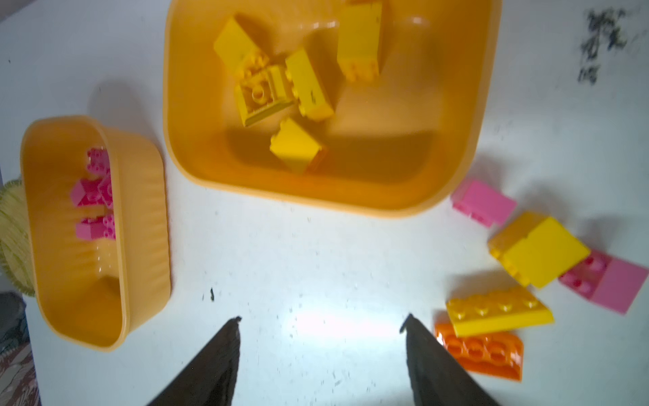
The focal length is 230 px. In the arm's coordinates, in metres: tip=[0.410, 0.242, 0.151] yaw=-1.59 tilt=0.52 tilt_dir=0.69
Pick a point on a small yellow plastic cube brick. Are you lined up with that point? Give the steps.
Small yellow plastic cube brick: pixel (535, 248)
Spot straight below the gripper: (370, 243)
Error right in the image ≈ 0.117 m
Error up in the image ≈ 0.013 m (measured in the arm's xy plane; from this camera angle, the point appears below the landing spot)
Image right, in the arm's axes = (cos(yaw), sin(yaw)) = (cos(-1.59), sin(-1.59)) = (-0.019, -1.000)
Image up, in the arm's axes = (-sin(yaw), cos(yaw)) = (1.000, -0.019)
Move = error right * image right + error up * image up = 0.117 * (-0.019, -1.000) + 0.013 * (1.000, -0.019) = (0.011, -0.117) m
New position = tip + move = (0.410, 0.242) + (0.011, -0.117) = (0.421, 0.125) m
Distance to move = sqrt(0.011^2 + (-0.117)^2) = 0.118 m
Lined up (within 0.02 m)? 0.118 >= 0.02, so no
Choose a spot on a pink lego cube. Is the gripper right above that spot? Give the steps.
Pink lego cube: pixel (483, 203)
Spot straight below the gripper: (370, 243)
Error right in the image ≈ 0.084 m
Error up in the image ≈ 0.042 m
Image right, in the arm's axes = (cos(yaw), sin(yaw)) = (cos(-1.59), sin(-1.59)) = (-0.019, -1.000)
Image up, in the arm's axes = (-sin(yaw), cos(yaw)) = (1.000, -0.019)
Move = error right * image right + error up * image up = 0.084 * (-0.019, -1.000) + 0.042 * (1.000, -0.019) = (0.040, -0.085) m
New position = tip + move = (0.410, 0.242) + (0.040, -0.085) = (0.450, 0.157) m
Distance to move = sqrt(0.040^2 + (-0.085)^2) = 0.094 m
Lined up (within 0.02 m)? 0.094 >= 0.02, so no
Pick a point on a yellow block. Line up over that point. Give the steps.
Yellow block: pixel (316, 109)
Spot straight below the gripper: (370, 243)
Error right in the image ≈ -0.040 m
Error up in the image ≈ 0.113 m
Image right, in the arm's axes = (cos(yaw), sin(yaw)) = (cos(-1.59), sin(-1.59)) = (-0.019, -1.000)
Image up, in the arm's axes = (-sin(yaw), cos(yaw)) = (1.000, -0.019)
Move = error right * image right + error up * image up = -0.040 * (-0.019, -1.000) + 0.113 * (1.000, -0.019) = (0.114, 0.038) m
New position = tip + move = (0.410, 0.242) + (0.114, 0.038) = (0.524, 0.280) m
Distance to move = sqrt(0.114^2 + 0.038^2) = 0.120 m
Already lined up (within 0.02 m)? 0.120 >= 0.02, so no
